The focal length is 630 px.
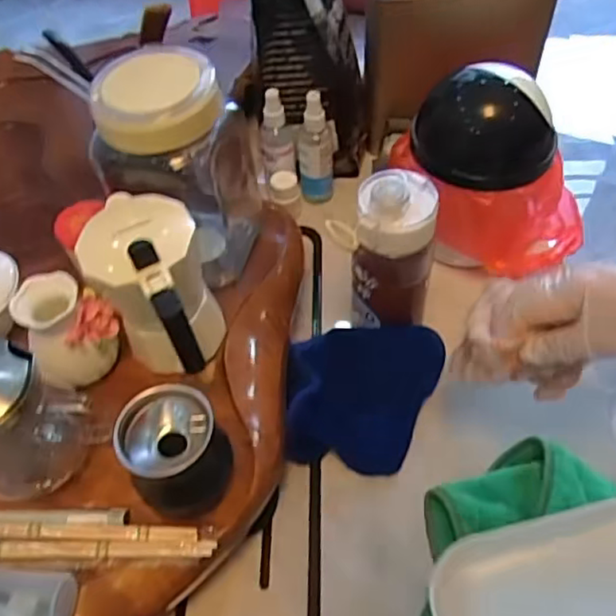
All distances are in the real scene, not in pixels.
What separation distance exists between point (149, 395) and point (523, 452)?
0.315 metres

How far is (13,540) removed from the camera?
450 mm

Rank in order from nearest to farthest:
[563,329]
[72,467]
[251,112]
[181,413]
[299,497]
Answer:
[563,329] → [181,413] → [72,467] → [299,497] → [251,112]

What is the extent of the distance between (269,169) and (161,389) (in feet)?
1.175

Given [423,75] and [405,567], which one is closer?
[405,567]

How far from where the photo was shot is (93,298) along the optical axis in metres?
0.495

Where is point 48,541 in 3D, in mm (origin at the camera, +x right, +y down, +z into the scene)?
(-185, 167, 450)

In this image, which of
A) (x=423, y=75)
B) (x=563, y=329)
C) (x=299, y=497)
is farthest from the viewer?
(x=423, y=75)

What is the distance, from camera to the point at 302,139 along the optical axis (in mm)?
685

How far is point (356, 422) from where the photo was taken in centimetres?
56.4

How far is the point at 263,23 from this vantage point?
0.641 m

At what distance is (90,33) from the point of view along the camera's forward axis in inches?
80.83

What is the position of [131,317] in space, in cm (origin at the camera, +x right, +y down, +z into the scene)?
(-13.6, 0.8, 48.7)

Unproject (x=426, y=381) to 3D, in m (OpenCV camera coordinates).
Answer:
(0.106, 0.066, 0.564)

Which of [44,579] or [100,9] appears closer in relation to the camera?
[44,579]

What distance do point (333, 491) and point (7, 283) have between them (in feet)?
1.105

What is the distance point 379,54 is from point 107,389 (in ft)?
1.441

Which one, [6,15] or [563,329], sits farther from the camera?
[6,15]

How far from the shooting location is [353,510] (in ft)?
1.727

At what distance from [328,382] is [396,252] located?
0.142 m

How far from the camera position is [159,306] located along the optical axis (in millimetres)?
421

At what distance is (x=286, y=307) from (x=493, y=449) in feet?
2.371

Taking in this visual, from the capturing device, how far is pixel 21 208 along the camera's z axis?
0.688 metres
